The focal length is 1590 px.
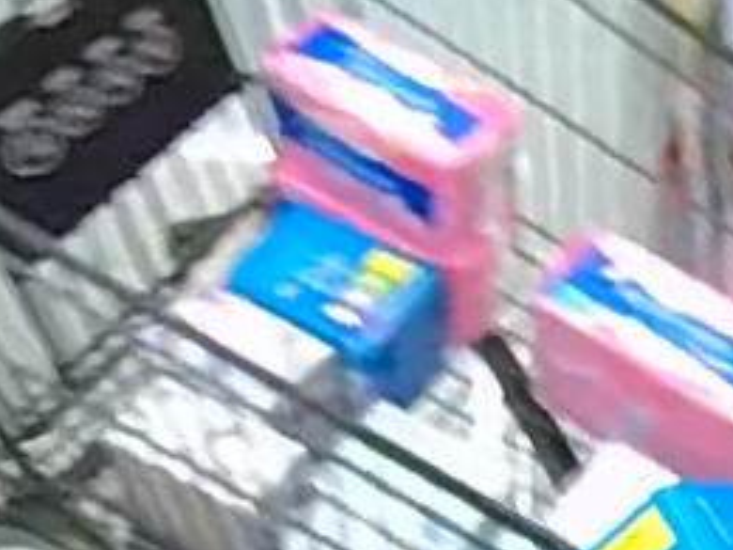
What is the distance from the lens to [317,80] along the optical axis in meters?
1.128

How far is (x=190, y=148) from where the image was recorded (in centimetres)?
118.5

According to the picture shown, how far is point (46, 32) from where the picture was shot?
3.516 feet

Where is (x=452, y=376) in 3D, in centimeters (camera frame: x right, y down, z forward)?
(6.3, 7.3, 115.2)

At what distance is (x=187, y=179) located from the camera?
3.912ft

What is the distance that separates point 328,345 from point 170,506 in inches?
5.57

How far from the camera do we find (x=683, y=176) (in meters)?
1.279

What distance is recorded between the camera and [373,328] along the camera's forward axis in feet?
3.533

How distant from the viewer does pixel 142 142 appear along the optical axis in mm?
1153

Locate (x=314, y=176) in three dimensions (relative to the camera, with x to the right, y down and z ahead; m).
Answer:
(-0.036, -0.071, 1.135)

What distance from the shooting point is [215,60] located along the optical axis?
3.915ft

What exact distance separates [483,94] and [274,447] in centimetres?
29.5

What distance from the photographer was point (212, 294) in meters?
1.099

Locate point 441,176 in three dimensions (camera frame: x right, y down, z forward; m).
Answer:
(0.051, -0.067, 1.066)
